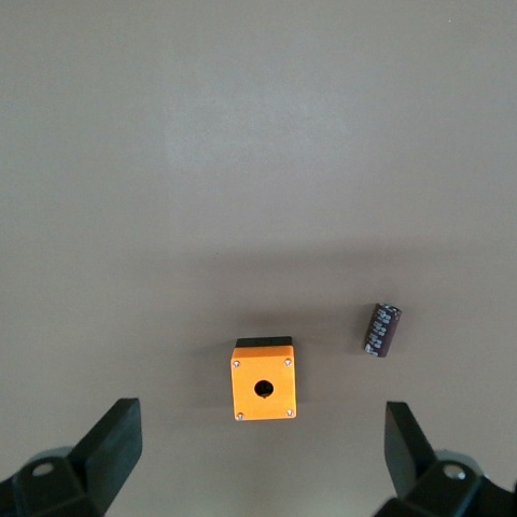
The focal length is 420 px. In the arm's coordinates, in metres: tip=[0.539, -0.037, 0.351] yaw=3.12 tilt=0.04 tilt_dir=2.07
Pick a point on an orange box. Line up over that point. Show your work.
Orange box: at (262, 365)
Spot straight below the gripper: (276, 264)
Error right in the image ≈ -0.018 m
Error up in the image ≈ -0.108 m
Image right, in the arm's axes = (cos(yaw), sin(yaw)) = (cos(3.12), sin(3.12)) = (-1.000, 0.022)
Image up, in the arm's axes = (-sin(yaw), cos(yaw)) = (-0.022, -1.000)
Move = error right * image right + error up * image up = -0.018 * (-1.000, 0.022) + (-0.108) * (-0.022, -1.000) = (0.020, 0.108) m
Goal = tip + move = (0.539, -0.037) + (0.020, 0.108) = (0.559, 0.071) m
Length of the move = sqrt(0.020^2 + 0.108^2) = 0.110 m
Lined up already (within 0.02 m)? 0.110 >= 0.02, so no
